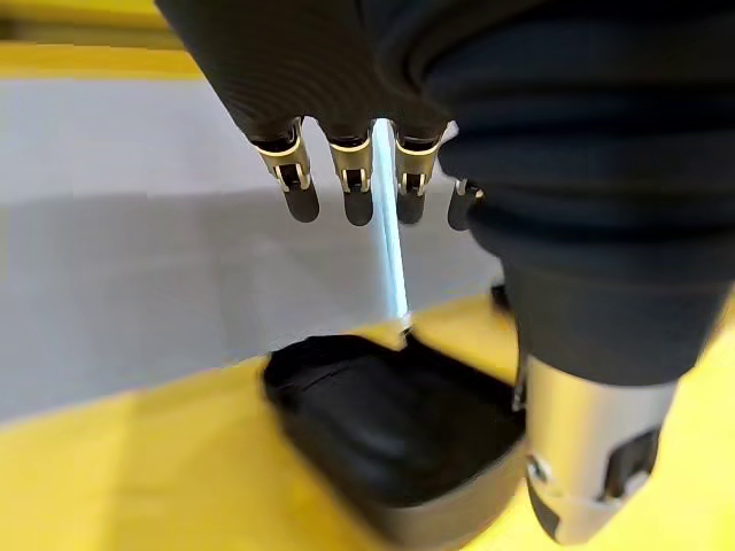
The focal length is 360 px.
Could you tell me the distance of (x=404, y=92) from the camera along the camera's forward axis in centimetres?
6.6

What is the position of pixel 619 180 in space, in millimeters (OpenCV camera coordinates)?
(31, -15, 45)

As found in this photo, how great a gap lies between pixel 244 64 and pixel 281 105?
1.3cm

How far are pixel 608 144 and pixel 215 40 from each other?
0.070 metres

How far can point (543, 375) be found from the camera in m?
0.067

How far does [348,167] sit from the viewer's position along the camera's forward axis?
17.1 cm

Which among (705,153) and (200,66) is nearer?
(705,153)

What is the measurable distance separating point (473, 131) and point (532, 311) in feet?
0.105

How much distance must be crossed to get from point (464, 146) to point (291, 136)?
0.289ft

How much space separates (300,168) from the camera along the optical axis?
150 mm

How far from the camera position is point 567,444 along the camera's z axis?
6.8 cm

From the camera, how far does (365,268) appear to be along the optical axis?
2.992ft

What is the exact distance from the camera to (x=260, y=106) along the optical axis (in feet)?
0.286

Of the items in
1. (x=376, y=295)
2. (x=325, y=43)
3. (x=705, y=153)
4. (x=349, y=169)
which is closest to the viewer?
(x=705, y=153)

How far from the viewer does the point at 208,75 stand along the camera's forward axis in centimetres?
8.1

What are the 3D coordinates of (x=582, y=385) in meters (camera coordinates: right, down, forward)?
(0.036, 0.015, 0.062)

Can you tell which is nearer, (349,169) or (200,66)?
(200,66)

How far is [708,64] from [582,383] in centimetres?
4.7

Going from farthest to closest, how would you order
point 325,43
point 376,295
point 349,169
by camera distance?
point 376,295
point 349,169
point 325,43

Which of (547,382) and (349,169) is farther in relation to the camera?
(349,169)

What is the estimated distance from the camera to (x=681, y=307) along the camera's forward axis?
51 mm

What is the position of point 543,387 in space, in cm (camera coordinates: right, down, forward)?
(3.2, 1.7, 6.8)

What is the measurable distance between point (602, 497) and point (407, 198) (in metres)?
0.141
